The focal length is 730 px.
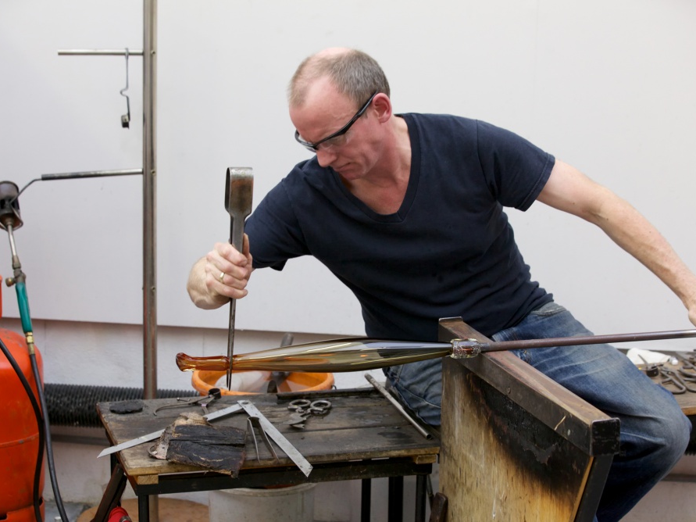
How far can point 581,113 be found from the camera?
9.12ft

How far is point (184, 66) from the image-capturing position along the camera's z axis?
285 cm

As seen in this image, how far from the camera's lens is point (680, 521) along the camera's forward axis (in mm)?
3066

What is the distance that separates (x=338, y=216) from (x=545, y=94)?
113cm

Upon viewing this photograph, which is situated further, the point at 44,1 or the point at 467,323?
the point at 44,1

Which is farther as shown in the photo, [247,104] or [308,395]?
[247,104]

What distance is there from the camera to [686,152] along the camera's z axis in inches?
110

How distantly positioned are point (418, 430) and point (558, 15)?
166 centimetres

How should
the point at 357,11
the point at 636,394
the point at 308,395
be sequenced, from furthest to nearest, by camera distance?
the point at 357,11 → the point at 308,395 → the point at 636,394

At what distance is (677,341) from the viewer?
2896 mm

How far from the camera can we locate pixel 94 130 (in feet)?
9.60

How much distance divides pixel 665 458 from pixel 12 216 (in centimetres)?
221

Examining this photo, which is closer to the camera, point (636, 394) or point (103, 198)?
point (636, 394)

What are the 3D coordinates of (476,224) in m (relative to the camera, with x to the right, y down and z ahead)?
(0.37, -0.10, 2.11)

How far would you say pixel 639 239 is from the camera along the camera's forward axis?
6.68 ft

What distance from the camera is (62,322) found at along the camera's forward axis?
3144mm

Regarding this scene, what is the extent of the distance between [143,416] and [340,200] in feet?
2.72

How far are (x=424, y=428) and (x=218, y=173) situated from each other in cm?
140

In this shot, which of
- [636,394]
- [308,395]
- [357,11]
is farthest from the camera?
[357,11]

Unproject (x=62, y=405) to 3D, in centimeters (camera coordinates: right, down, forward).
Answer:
(-117, 59, 299)

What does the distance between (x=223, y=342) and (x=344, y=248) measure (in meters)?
1.14

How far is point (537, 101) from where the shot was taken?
2.78 m

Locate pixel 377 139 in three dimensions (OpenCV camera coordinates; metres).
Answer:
(0.08, -0.33, 2.00)
